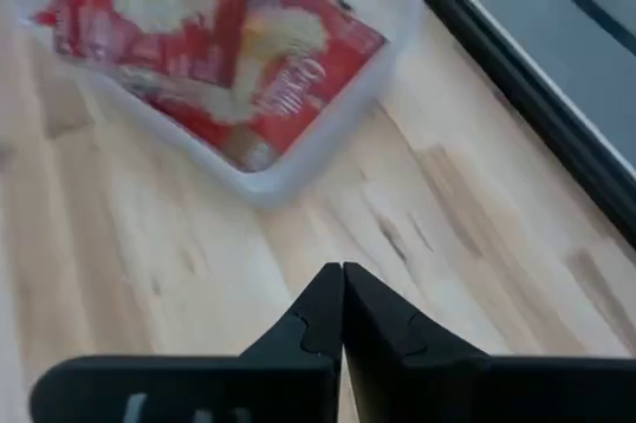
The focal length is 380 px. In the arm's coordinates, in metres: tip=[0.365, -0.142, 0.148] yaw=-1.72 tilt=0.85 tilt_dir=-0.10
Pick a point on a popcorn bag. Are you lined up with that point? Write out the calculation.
Popcorn bag: pixel (255, 72)
Going straight down, the gripper lands at: (331, 355)
Gap right in the picture ≈ -0.045 m
Gap up in the picture ≈ 0.159 m
Picture right, in the arm's axes = (cos(yaw), sin(yaw)) = (cos(-1.72), sin(-1.72)) = (-0.149, -0.989)
Picture up, in the arm's axes = (-sin(yaw), cos(yaw)) = (0.989, -0.149)
Move = gap right * picture right + gap up * picture up = -0.045 * (-0.149, -0.989) + 0.159 * (0.989, -0.149) = (0.164, 0.021) m
Target = tip + move = (0.365, -0.142) + (0.164, 0.021) = (0.529, -0.121) m
Distance to move = sqrt(0.164^2 + 0.021^2) = 0.165 m
Lined up (within 0.02 m)? 0.165 >= 0.02, so no
